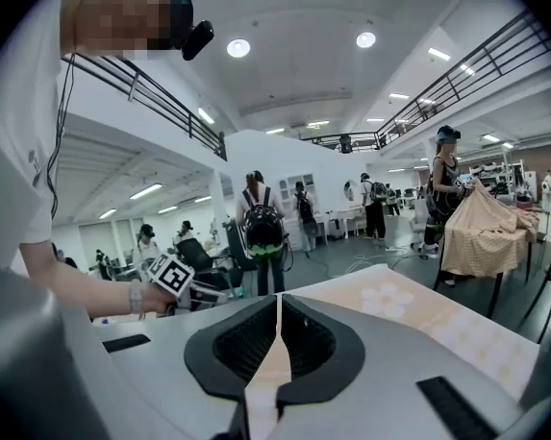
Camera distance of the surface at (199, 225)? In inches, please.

238.2 inches

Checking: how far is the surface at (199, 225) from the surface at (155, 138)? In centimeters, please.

501.2 centimeters

